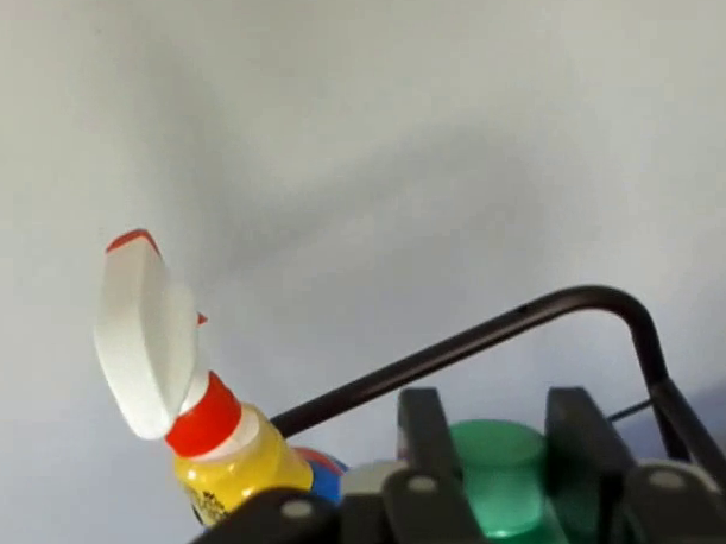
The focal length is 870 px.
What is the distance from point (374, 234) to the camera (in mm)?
813

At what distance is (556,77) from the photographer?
0.76 meters

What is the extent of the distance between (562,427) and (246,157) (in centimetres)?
62.6

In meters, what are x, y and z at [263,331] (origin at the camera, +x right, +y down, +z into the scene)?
(-0.098, 0.059, 0.847)

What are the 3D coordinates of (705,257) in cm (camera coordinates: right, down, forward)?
(34.3, -1.4, 88.8)

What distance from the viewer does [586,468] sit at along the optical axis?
0.464 feet

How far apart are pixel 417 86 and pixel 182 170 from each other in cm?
21.2

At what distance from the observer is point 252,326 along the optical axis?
842 mm

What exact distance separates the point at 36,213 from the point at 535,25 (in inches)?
17.62

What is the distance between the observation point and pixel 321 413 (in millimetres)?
503

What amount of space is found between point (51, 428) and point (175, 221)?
262mm

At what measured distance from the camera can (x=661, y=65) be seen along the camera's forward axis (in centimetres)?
77.5

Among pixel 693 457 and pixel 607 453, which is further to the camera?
pixel 693 457

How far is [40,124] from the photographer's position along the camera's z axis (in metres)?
0.71

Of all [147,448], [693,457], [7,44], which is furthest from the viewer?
[147,448]

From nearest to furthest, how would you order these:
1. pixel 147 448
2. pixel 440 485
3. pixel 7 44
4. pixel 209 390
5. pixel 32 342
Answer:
1. pixel 440 485
2. pixel 209 390
3. pixel 7 44
4. pixel 32 342
5. pixel 147 448

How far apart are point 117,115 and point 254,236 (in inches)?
6.28

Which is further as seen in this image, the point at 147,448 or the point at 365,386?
the point at 147,448

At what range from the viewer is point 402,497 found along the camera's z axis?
0.402 feet

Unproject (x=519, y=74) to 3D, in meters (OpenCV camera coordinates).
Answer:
(0.132, -0.167, 0.757)

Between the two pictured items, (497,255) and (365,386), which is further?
(497,255)

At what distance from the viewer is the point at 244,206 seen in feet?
2.55

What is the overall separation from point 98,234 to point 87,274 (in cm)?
4.3
